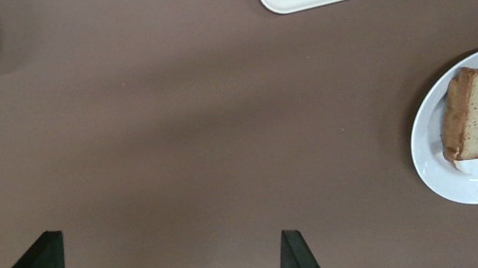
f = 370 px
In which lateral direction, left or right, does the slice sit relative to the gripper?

Right.

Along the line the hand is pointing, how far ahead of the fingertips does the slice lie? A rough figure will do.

About 0.27 m.

